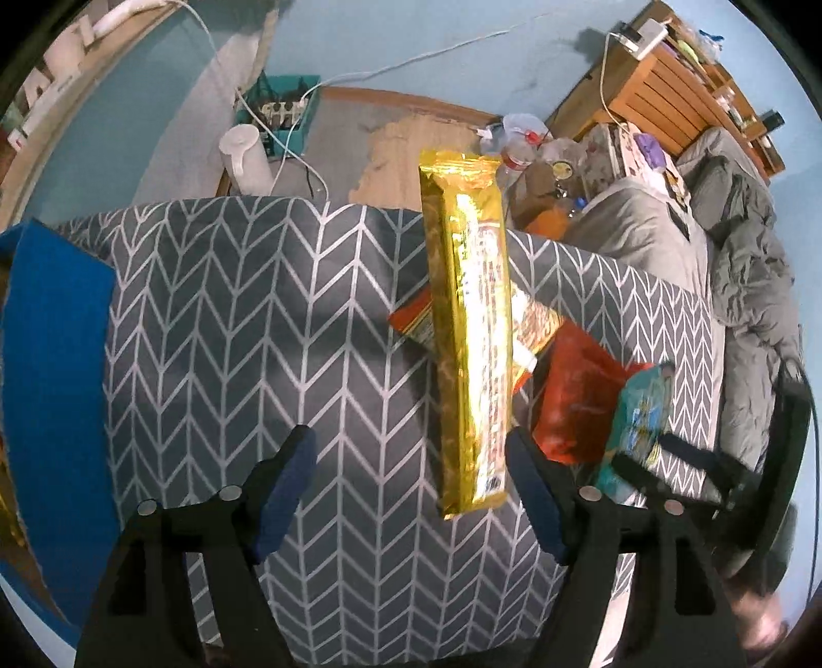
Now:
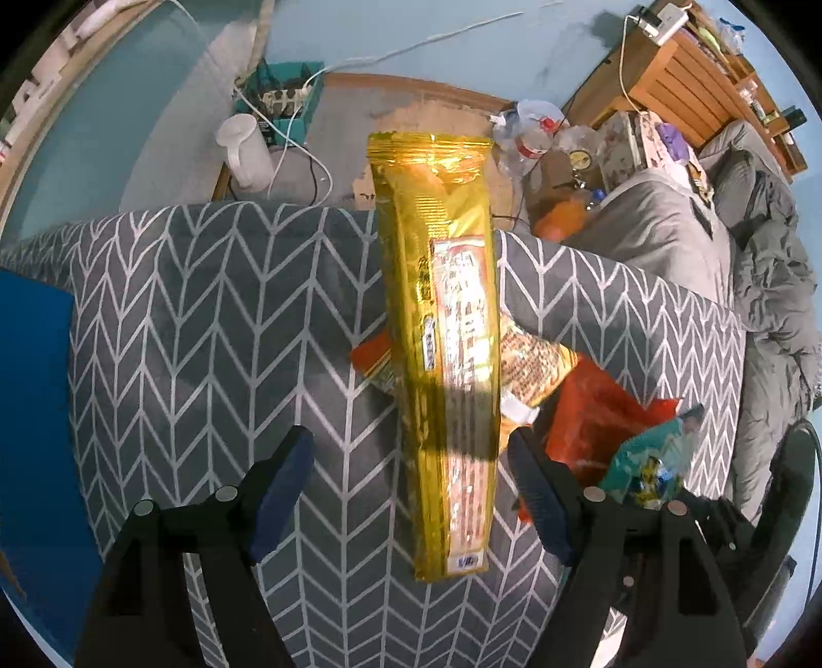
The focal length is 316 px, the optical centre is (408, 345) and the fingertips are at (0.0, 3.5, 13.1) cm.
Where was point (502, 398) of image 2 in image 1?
[511, 344]
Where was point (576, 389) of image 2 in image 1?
[565, 343]
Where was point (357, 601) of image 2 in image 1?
[390, 548]
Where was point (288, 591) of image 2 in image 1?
[325, 542]
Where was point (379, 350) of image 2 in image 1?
[416, 310]
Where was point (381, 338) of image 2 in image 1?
[417, 301]
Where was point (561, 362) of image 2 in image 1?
[551, 319]
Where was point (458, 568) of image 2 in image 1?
[483, 492]
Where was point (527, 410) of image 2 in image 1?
[529, 355]
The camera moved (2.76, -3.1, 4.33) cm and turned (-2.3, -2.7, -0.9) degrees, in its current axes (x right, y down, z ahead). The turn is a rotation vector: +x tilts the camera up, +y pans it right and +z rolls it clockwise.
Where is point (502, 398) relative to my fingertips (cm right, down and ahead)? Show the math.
In image 1: (511, 344)
Lens distortion: small
With the camera's turn undone = (511, 344) rotated by (2.3, 2.7, 0.9) degrees = (528, 333)
Shift in y = 333 - 398 = -65 px
Pixels from centre = 333 - 345 = -12 px
Depth = (focal length * move down - pixels from centre * move ahead) / shift = (316 * (-3.1) - (-12) * 4.33) / (-65) = (-979.6 - (-51.96)) / (-65) = -927.64 / (-65) = 14.3 cm
Right of the camera: about 4.4 cm
Down from the camera: about 2.5 cm
From the fingertips = (right, down, depth) - fingertips = (4.4, 2.5, 14.3) - (0.0, 3.5, 13.1) = (4.4, -1.0, 1.2) cm
Would the fingertips close on that exact spot? maybe
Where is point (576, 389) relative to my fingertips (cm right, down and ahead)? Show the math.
In image 1: (565, 343)
Lens distortion: too large to triangulate
Estimated depth: about 15.7 cm
Right of the camera: about 9.4 cm
Down from the camera: about 2.4 cm
From the fingertips = (right, down, depth) - fingertips = (9.4, 2.4, 15.7) - (0.0, 3.5, 13.1) = (9.4, -1.1, 2.6) cm
Would the fingertips close on that exact spot? no
